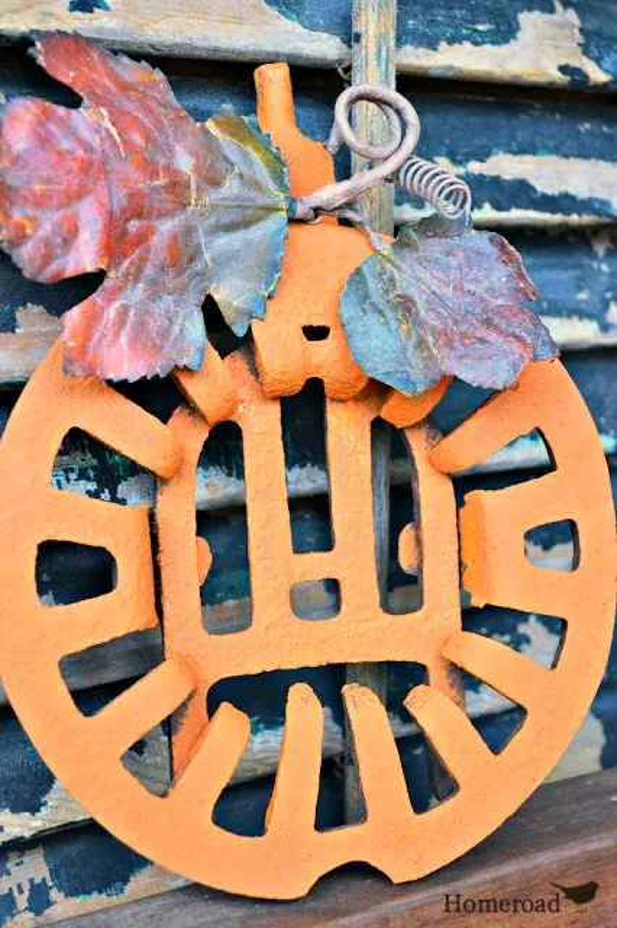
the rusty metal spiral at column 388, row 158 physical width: 50 mm
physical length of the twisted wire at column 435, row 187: 27 mm
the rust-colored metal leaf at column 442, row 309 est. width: 67 mm
